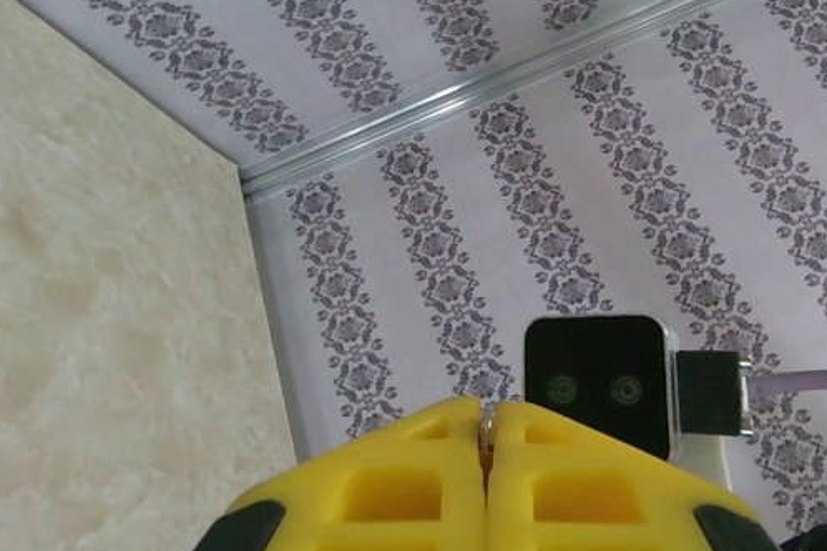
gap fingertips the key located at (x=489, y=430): 1.4 cm
